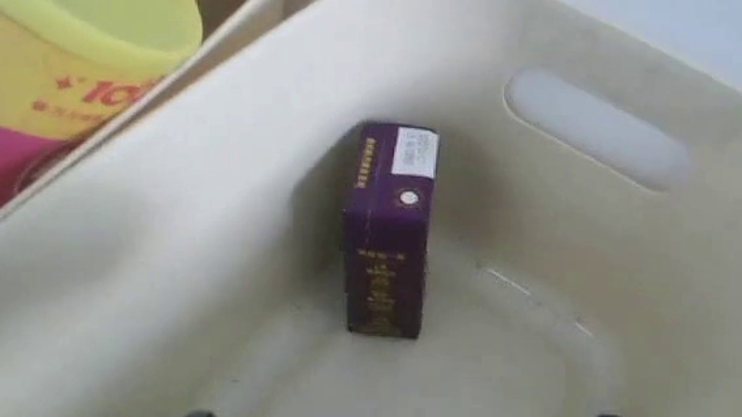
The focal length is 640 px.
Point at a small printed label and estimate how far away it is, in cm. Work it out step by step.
Location: (416, 144)
Edges: (395, 150), (436, 155)
Apparent size = √((436 - 395)² + (155 - 150)²) = 41 px
True size ≈ 1.5 cm
Distance from the camera = focal length × true size / apparent size = 640 × 1.5 / 41 = 23.4 cm
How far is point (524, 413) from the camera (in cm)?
27.7
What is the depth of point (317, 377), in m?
0.276
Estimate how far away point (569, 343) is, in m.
0.294
